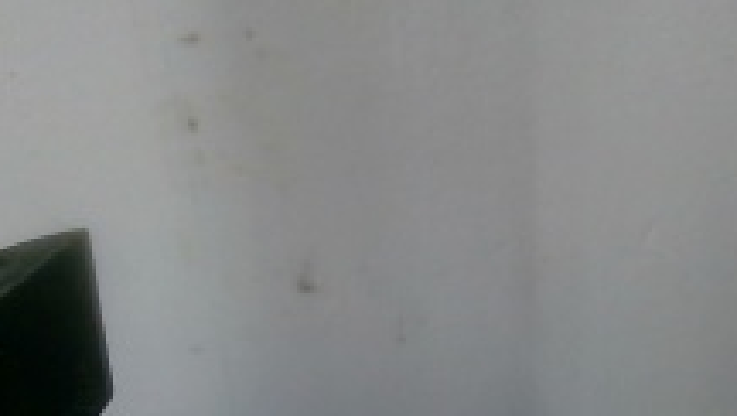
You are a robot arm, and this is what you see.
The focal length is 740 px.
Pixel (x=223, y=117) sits 11.2 inches from the camera.
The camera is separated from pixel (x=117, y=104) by 11.6 inches.
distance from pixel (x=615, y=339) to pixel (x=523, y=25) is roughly 4.7 inches
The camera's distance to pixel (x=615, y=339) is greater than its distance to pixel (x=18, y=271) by 7.4 inches.
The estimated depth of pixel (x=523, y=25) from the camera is 9.9 inches.
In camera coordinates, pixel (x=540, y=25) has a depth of 9.9 inches.
